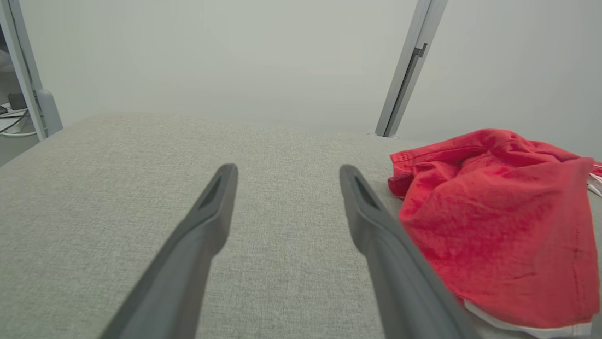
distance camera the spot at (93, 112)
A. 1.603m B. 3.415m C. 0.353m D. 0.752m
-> D. 0.752m
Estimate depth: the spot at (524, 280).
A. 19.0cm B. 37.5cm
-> A. 19.0cm
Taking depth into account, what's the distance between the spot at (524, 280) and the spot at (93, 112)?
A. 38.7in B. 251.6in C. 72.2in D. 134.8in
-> A. 38.7in
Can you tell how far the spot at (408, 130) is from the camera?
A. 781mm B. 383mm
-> A. 781mm
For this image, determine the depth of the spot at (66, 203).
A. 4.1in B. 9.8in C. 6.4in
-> B. 9.8in
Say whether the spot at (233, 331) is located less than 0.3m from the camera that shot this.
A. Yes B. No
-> A. Yes
